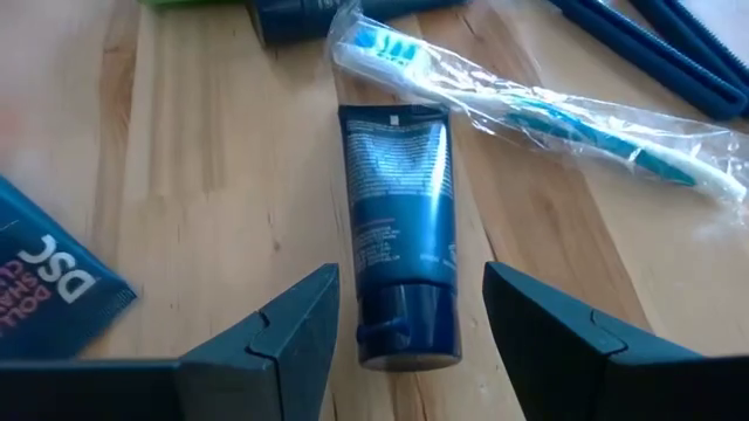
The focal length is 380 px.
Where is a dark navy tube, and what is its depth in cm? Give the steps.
Location: (396, 211)
Endpoints: (352, 240), (454, 232)
Apparent size = sqrt((454 - 352)^2 + (240 - 232)^2) = 102 px
Real size: about 3.2 cm
Depth = focal length * real size / apparent size = 380 * 3.2 / 102 = 11.9 cm
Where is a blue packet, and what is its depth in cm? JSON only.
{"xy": [48, 281], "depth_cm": 12.1}
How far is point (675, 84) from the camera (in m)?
0.157
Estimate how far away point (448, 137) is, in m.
0.146
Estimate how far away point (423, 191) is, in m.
0.124
